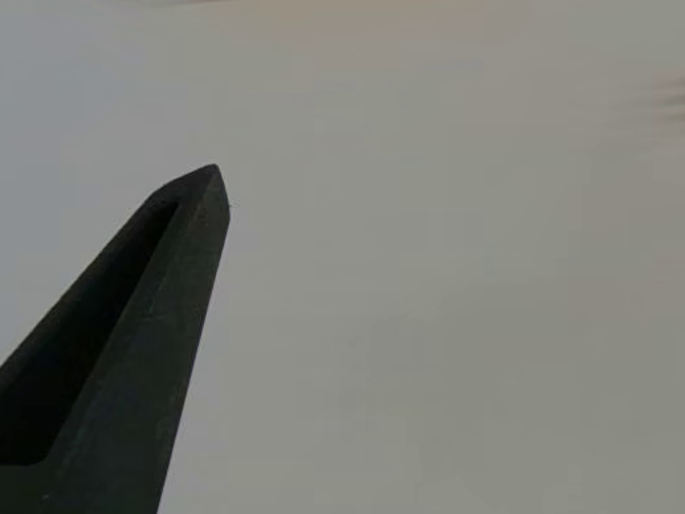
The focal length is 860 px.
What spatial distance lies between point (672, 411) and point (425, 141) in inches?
5.39

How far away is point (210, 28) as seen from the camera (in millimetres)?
396

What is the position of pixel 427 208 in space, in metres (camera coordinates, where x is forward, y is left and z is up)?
(0.271, -0.028, 0.015)

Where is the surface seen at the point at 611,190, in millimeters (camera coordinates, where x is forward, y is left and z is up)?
(256, -84, 21)

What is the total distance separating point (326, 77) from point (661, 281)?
0.556ft

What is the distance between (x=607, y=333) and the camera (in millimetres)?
217

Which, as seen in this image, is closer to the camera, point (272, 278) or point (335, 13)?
point (272, 278)

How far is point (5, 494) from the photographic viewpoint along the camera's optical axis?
0.07 meters

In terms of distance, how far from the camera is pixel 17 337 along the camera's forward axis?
0.27 metres

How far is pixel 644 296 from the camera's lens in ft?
0.73

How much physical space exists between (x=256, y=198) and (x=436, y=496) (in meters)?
0.13

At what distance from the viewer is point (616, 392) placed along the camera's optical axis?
204 mm

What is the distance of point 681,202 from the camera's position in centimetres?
24.5

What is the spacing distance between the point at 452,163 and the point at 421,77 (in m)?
0.06

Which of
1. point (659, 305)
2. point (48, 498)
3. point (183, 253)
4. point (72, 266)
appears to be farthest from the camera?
point (72, 266)

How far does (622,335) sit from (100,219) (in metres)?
0.18

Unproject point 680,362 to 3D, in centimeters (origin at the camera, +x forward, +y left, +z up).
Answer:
(20.5, -8.5, -2.7)

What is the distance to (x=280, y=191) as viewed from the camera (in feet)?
0.97

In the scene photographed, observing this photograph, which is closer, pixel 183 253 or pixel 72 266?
pixel 183 253

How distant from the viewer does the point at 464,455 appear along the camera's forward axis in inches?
8.00

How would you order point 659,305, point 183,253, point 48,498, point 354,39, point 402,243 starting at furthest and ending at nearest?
point 354,39 → point 402,243 → point 659,305 → point 183,253 → point 48,498

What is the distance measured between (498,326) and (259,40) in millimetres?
203

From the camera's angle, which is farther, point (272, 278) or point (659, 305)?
point (272, 278)
